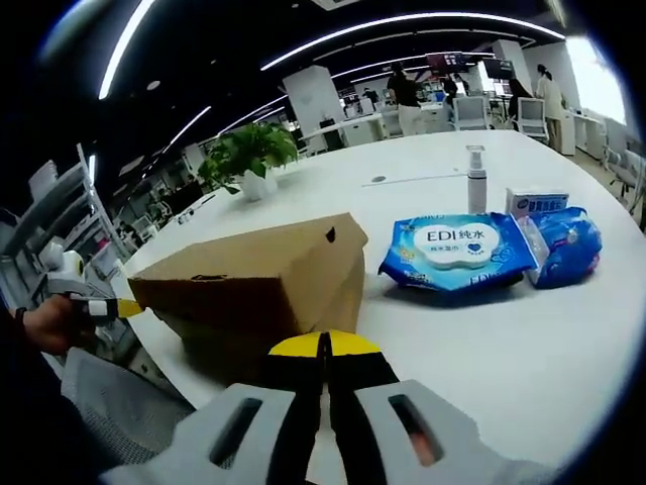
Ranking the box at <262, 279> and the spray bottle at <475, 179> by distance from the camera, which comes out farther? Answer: The spray bottle
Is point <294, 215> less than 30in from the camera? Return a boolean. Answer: True
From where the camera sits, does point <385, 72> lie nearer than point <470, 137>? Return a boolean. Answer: False
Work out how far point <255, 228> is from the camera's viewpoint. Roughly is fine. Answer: 21in
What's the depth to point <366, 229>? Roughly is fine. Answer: 14in
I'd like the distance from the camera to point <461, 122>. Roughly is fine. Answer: 71in
